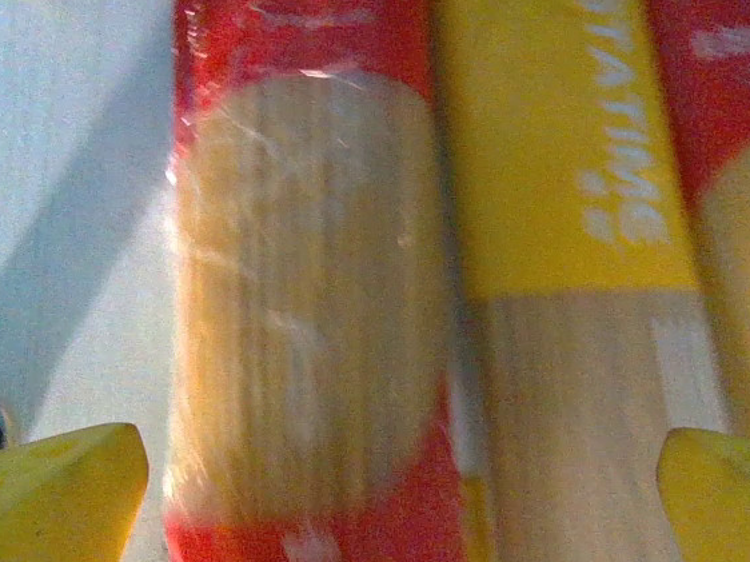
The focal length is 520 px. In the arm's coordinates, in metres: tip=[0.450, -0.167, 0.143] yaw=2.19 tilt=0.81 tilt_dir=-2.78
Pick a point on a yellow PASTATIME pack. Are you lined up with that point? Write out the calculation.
Yellow PASTATIME pack: pixel (559, 144)
Where the gripper would land if lowered straight down: (367, 448)
Gap right in the picture ≈ 0.061 m
Gap up in the picture ≈ 0.091 m
Picture right, in the arm's axes = (cos(yaw), sin(yaw)) = (cos(2.19), sin(2.19)) = (-0.580, 0.814)
Picture up, in the arm's axes = (-sin(yaw), cos(yaw)) = (-0.814, -0.580)
Move = gap right * picture right + gap up * picture up = 0.061 * (-0.580, 0.814) + 0.091 * (-0.814, -0.580) = (-0.109, -0.003) m
Target = tip + move = (0.450, -0.167) + (-0.109, -0.003) = (0.341, -0.170) m
Distance to move = sqrt((-0.109)^2 + (-0.003)^2) = 0.109 m
Lined up (within 0.02 m)? 0.109 >= 0.02, so no
